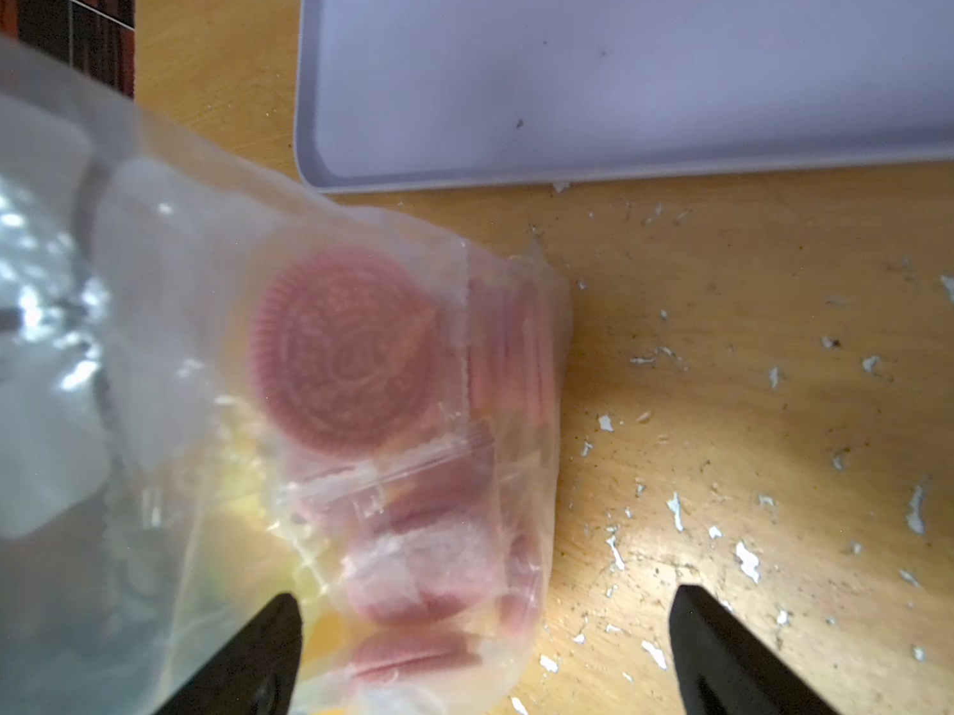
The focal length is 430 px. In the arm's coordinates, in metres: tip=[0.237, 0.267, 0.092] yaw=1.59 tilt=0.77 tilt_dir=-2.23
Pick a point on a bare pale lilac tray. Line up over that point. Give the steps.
Bare pale lilac tray: at (653, 166)
Spot straight below the gripper: (617, 509)
Offset right in the picture ≈ 0.013 m
Offset up in the picture ≈ 0.116 m
Picture right, in the arm's axes = (cos(yaw), sin(yaw)) = (cos(1.59), sin(1.59)) = (-0.019, 1.000)
Picture up, in the arm's axes = (-sin(yaw), cos(yaw)) = (-1.000, -0.019)
Move = offset right · picture right + offset up · picture up = 0.013 · (-0.019, 1.000) + 0.116 · (-1.000, -0.019) = (-0.116, 0.011) m
Target = tip + move = (0.237, 0.267) + (-0.116, 0.011) = (0.121, 0.278) m
Distance to move = √((-0.116)² + 0.011²) = 0.117 m
Lined up to begin with (within 0.02 m)? 0.117 ≥ 0.02, so no
